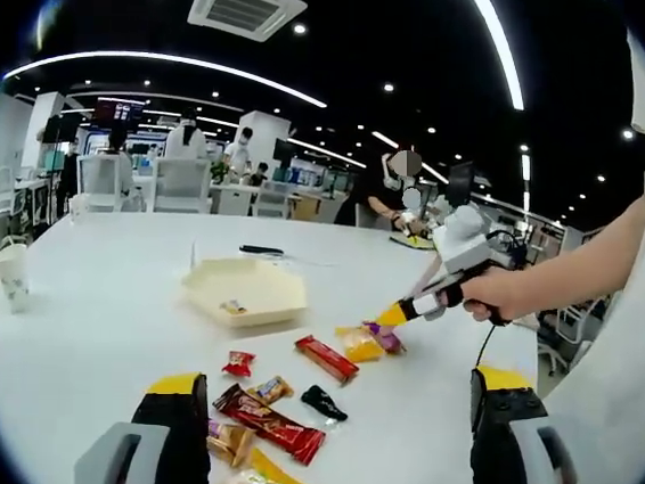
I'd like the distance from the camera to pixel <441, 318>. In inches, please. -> 18.3 in.
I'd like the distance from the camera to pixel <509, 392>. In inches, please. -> 2.3 in.
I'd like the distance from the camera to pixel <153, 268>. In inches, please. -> 15.2 in.
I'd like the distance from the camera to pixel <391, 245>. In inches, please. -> 47.4 in.
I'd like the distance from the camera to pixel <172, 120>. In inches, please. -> 187.7 in.
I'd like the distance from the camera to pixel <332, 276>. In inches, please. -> 22.8 in.
